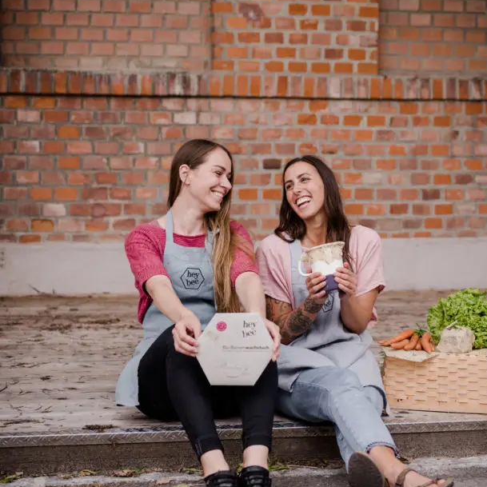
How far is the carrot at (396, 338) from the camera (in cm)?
368.8
